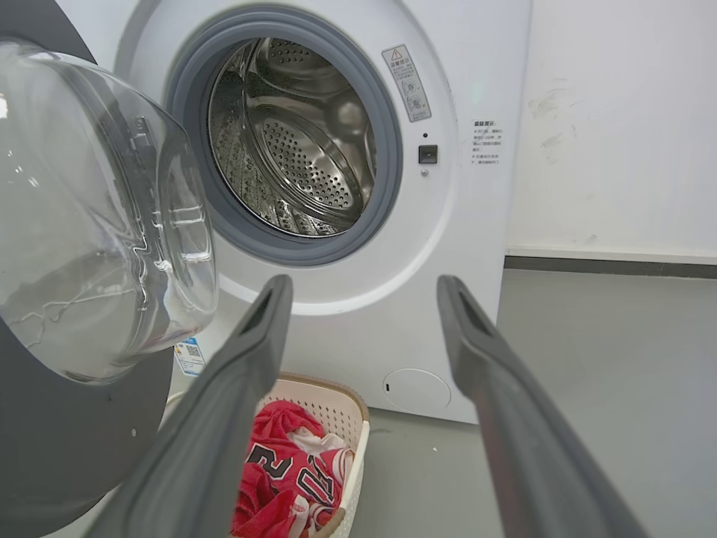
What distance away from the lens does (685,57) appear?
0.744 m

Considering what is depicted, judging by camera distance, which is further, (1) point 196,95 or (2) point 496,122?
(1) point 196,95

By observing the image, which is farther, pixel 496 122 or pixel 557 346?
pixel 557 346

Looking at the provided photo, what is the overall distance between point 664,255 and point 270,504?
109.5 cm

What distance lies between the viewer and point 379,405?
2.180 feet

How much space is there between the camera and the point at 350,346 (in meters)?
0.604

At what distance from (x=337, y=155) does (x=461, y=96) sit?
502mm

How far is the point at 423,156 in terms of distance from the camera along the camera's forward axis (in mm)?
439

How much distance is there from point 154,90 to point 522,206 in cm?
88.3

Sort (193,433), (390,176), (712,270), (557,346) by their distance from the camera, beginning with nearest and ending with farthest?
(193,433)
(390,176)
(557,346)
(712,270)

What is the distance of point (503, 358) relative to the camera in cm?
7.8

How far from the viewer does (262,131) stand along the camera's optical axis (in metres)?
0.868

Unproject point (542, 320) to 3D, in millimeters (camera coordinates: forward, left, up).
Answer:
(888, -445, -123)

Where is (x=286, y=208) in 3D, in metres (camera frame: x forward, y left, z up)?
(0.868, 0.171, 0.145)

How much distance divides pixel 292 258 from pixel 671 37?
2.985 feet

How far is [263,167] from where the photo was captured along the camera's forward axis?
89.3 cm

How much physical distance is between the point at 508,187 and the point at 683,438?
559mm

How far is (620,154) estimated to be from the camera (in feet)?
2.859

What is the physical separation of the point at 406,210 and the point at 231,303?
0.336 meters

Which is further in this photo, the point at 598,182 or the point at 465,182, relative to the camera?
the point at 598,182

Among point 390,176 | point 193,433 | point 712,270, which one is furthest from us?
point 712,270

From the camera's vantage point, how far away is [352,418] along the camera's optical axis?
57.0 cm

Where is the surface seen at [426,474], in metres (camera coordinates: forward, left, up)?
(0.590, -0.109, -0.331)
